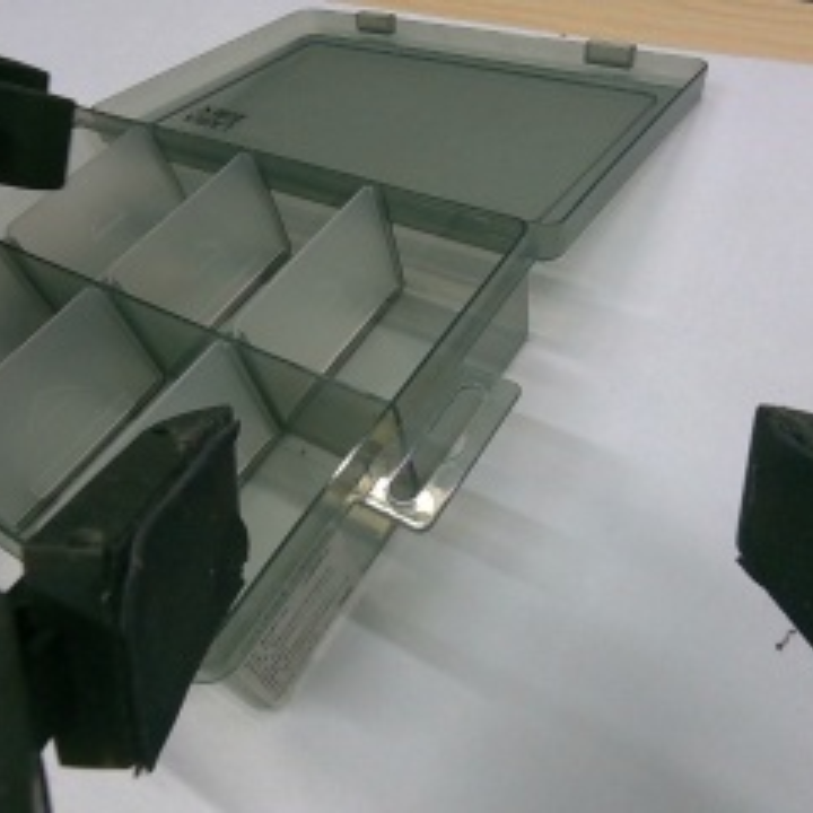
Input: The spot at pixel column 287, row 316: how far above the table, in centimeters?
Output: 2.9
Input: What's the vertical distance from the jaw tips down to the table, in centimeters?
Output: 7.1
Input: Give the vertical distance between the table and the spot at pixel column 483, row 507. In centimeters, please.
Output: 0.0
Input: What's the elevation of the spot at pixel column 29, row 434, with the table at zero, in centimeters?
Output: 2.2
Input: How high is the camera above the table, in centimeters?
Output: 16.5
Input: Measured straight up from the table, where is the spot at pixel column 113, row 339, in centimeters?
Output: 2.6
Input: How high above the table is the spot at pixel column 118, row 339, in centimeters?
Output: 2.5
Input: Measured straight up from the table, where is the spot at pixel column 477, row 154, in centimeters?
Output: 0.0
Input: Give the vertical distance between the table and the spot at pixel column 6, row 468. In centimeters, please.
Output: 1.9
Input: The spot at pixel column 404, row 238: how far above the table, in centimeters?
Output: 2.3
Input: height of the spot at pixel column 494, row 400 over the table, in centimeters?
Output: 3.5
